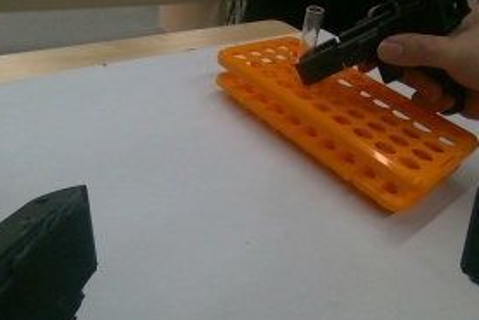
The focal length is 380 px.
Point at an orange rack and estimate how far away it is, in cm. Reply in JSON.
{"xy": [393, 147], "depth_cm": 30.4}
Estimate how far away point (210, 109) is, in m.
0.39
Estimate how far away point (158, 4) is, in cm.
166.2
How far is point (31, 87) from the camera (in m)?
0.37
